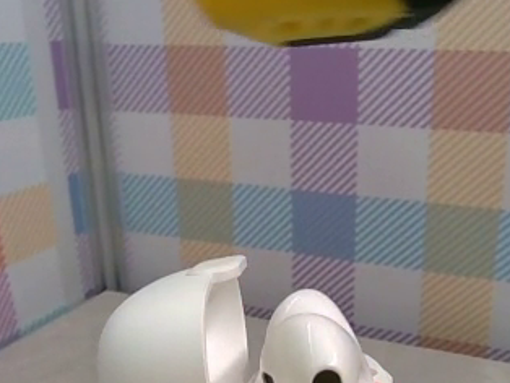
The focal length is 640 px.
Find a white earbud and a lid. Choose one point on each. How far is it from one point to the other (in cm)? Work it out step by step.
White earbud: at (312, 359), depth ≈ 6.8 cm
Lid: at (171, 348), depth ≈ 6.7 cm
Offset in the image plane ≈ 1.5 cm
Depth offset = 6.8 - 6.7 = 0.1 cm
Straight-line distance = sqrt(offset in the image plane^2 + depth offset^2) = sqrt(1.5^2 + 0.1^2) = 1.5 cm
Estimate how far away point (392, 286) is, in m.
0.817
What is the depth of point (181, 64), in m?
0.827
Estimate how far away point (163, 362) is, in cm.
6.6
